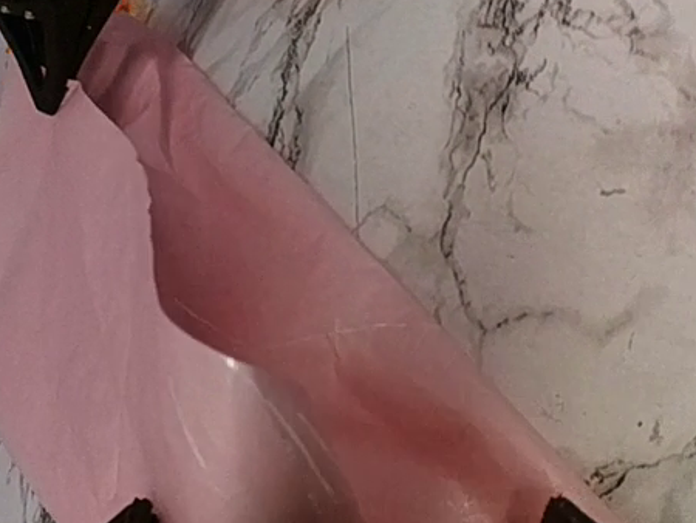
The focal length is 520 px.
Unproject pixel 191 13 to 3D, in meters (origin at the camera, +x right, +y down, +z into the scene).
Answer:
(-0.126, -0.200, 0.375)

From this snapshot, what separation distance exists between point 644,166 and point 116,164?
0.195 m

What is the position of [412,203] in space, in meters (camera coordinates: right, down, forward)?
(0.023, -0.021, 0.187)

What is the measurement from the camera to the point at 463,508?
0.131m

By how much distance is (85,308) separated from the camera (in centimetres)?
19.7

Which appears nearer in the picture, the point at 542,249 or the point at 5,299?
the point at 542,249

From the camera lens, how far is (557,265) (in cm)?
14.8

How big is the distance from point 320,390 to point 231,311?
0.160 feet

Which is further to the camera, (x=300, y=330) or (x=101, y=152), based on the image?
(x=101, y=152)

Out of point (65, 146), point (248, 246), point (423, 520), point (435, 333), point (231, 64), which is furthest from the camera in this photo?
point (231, 64)

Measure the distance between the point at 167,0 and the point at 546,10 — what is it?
14.70 inches

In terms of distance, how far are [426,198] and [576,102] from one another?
6.3cm

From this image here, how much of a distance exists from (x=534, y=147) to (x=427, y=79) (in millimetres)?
60

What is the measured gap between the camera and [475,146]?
178 mm

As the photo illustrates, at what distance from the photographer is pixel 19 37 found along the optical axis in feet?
0.691

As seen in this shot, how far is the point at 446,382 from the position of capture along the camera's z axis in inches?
5.93

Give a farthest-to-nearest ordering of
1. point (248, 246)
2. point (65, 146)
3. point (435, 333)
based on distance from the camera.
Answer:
point (65, 146) → point (248, 246) → point (435, 333)

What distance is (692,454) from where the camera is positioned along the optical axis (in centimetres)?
10.8

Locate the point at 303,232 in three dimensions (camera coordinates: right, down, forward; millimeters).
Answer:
(-17, -11, 202)

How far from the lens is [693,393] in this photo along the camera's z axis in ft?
0.370

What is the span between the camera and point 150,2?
17.85 inches

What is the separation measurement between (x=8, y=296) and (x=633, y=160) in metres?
0.284

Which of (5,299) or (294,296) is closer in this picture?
(294,296)
